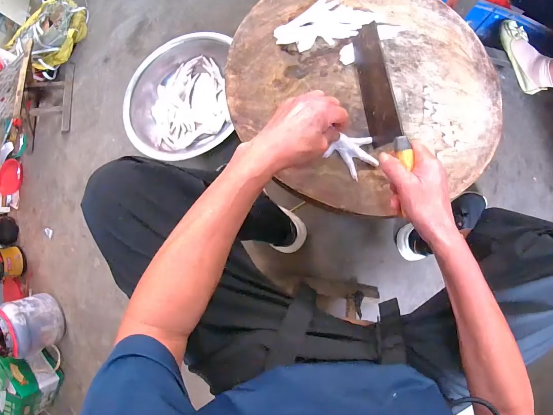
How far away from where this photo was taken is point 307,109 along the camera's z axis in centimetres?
34.0

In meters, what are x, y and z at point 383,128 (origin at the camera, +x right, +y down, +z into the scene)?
(0.141, -0.111, 0.396)

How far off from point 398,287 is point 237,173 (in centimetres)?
58.9

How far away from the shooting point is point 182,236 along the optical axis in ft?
0.97

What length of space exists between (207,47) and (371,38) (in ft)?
1.91

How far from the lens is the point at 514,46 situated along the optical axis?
55.5cm

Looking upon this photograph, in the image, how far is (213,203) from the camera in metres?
0.31

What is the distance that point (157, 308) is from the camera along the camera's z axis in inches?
10.85

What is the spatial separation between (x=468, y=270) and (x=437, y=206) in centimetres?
7.8

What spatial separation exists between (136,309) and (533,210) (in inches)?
39.84

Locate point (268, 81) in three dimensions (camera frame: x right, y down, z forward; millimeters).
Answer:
(-16, -194, 452)

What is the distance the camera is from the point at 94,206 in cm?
31.5

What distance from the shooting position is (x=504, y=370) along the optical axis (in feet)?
0.74

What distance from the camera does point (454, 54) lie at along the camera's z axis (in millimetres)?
433

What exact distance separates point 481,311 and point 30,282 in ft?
4.16

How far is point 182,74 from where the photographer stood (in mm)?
789

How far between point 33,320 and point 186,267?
78.1 centimetres

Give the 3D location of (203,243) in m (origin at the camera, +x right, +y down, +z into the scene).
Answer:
(-0.072, 0.034, 0.299)
